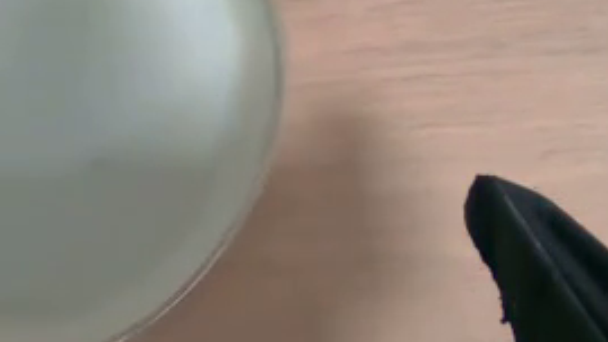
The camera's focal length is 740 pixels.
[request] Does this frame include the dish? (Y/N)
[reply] Y
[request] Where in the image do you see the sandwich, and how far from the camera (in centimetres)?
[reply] I don't see any sandwich in this image.
